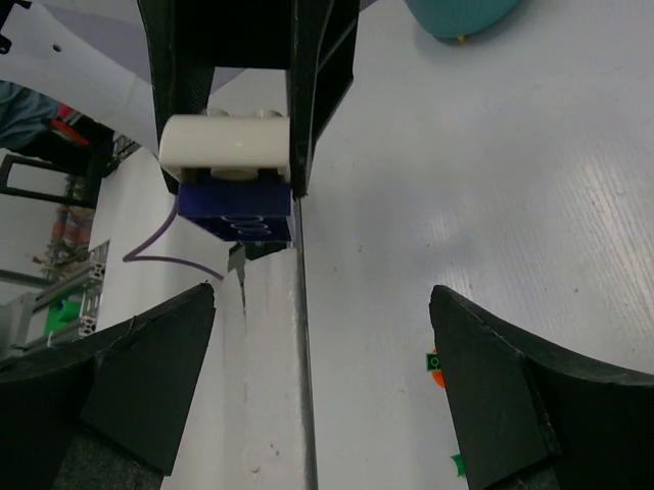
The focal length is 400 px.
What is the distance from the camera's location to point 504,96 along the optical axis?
0.427 m

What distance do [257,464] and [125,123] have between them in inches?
15.69

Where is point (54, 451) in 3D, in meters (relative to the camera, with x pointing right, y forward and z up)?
(-0.047, 0.066, -0.035)

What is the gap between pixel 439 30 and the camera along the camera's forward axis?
0.469 m

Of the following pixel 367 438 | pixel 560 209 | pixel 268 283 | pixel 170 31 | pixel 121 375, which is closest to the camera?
pixel 121 375

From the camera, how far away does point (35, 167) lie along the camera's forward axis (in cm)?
172.1

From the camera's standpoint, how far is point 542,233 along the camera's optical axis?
36.0cm

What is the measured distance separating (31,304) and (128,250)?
35.4cm

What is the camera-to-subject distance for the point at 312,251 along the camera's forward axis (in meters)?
0.516

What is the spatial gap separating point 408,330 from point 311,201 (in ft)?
0.751

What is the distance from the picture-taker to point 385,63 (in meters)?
0.550

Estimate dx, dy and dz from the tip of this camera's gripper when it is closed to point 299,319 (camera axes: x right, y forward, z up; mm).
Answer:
(-37, 340, -74)

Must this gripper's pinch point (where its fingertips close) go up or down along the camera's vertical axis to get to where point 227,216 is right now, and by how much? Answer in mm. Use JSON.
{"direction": "up", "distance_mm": 26}

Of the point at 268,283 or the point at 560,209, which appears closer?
the point at 560,209

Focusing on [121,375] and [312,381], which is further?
[312,381]

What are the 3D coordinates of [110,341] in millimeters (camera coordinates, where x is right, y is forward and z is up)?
(-50, 89, -22)

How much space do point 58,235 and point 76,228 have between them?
87 mm

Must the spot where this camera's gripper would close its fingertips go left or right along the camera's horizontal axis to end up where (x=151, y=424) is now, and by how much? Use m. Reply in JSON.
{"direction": "left", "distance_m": 0.040}

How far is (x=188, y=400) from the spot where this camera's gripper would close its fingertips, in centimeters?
5.6

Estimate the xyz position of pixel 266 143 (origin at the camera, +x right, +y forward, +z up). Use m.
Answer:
(-0.016, 0.096, 0.024)

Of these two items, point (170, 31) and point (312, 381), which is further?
point (312, 381)

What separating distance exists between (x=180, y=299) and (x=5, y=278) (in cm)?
208.9

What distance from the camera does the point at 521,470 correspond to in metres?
0.076

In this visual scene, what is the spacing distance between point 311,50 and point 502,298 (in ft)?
1.036

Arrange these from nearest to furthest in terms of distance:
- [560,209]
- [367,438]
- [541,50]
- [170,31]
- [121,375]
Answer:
[121,375], [170,31], [560,209], [367,438], [541,50]

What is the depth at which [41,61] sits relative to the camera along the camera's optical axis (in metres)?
0.343

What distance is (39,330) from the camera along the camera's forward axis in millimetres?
915
